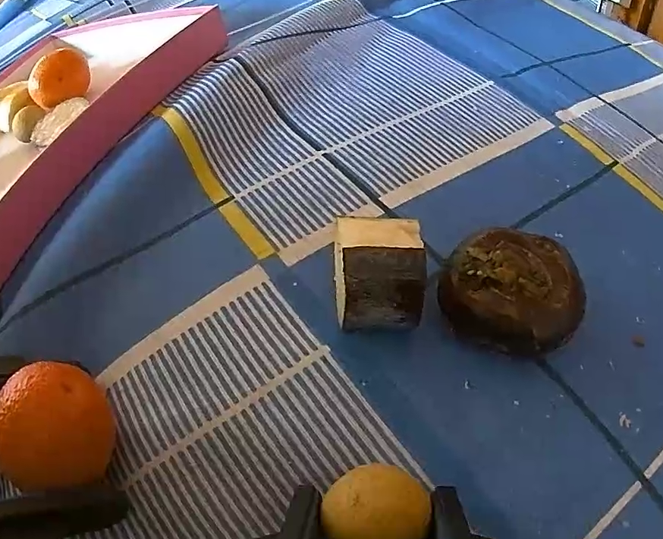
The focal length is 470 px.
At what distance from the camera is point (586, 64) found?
245 millimetres

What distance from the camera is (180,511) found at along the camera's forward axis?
11.2 cm

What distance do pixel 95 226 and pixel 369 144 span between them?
11.7 cm

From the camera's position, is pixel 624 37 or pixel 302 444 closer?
pixel 302 444

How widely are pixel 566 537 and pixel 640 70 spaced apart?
29.9 cm

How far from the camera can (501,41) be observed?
25.7cm

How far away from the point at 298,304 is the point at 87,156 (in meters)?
0.139

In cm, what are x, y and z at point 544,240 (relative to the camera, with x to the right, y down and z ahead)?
(6.7, -1.2, 13.8)

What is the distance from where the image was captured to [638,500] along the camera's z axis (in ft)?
0.338

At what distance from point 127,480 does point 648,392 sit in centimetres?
16.8

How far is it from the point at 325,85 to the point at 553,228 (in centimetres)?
13.4

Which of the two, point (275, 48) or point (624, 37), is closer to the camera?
point (275, 48)

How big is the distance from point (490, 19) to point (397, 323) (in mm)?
258

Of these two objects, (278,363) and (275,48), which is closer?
(278,363)

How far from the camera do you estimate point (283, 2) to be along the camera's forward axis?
319 mm

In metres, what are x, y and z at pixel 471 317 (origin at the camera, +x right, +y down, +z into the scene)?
(0.039, 0.013, 0.127)

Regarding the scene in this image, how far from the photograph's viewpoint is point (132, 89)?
0.215m

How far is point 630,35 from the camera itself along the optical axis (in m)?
0.285

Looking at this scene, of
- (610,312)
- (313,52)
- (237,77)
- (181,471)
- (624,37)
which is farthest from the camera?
(624,37)

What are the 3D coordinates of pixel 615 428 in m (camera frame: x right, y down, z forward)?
(0.087, 0.045, 0.118)

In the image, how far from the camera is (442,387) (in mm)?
131

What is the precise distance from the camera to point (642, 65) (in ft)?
0.829

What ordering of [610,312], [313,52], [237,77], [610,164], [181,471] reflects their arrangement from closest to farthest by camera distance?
1. [181,471]
2. [610,312]
3. [610,164]
4. [237,77]
5. [313,52]
